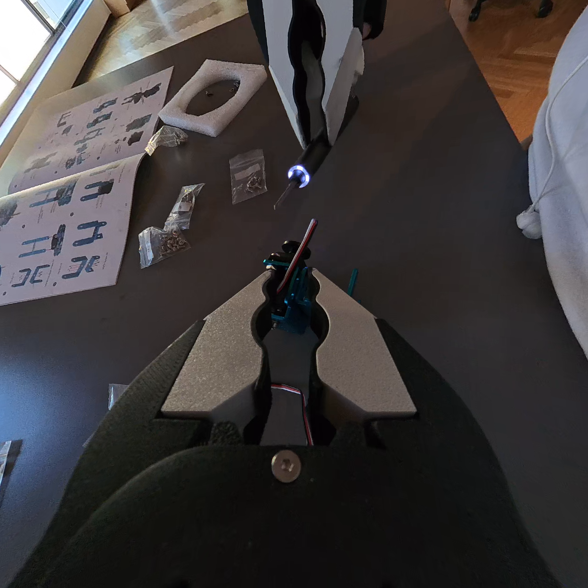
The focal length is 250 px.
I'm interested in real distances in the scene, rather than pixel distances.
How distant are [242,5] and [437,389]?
465.2 centimetres

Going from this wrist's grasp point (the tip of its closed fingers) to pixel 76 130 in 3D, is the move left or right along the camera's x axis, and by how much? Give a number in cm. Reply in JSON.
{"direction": "left", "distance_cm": 38.6}

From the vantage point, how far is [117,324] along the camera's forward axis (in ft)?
0.796

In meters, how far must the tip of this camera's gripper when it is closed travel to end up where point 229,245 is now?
0.114

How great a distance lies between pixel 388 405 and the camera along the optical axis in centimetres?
6.5

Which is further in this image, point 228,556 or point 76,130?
point 76,130

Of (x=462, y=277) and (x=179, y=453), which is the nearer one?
(x=179, y=453)

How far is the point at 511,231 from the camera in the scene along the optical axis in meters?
0.176

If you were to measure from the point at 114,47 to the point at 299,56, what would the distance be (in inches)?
217.42

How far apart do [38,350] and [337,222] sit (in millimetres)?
332

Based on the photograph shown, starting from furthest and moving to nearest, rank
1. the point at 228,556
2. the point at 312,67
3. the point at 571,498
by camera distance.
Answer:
the point at 312,67 > the point at 571,498 > the point at 228,556

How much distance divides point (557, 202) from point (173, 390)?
0.224m

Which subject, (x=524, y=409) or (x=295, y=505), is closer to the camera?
(x=295, y=505)

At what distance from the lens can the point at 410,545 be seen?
4.0cm

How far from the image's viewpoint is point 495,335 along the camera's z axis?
15.6cm

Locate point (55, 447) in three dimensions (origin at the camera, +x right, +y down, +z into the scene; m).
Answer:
(-0.202, 0.131, 0.209)

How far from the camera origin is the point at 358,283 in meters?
0.193

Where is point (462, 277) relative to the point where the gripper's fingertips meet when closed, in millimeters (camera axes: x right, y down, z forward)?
(120, 2, 21)

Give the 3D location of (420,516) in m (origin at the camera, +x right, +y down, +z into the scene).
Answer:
(0.022, 0.039, 0.043)

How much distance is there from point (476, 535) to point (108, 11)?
22.662 feet

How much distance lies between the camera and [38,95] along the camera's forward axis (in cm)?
292.9

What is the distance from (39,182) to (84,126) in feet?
0.424

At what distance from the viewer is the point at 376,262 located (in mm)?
195

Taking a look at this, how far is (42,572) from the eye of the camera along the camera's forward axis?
0.041 metres

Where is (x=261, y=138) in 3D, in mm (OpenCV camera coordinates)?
(-38, -182, 289)

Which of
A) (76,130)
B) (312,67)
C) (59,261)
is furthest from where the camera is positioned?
(76,130)

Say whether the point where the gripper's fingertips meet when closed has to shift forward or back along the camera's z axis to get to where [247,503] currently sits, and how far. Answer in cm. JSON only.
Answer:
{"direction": "back", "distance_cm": 10.8}
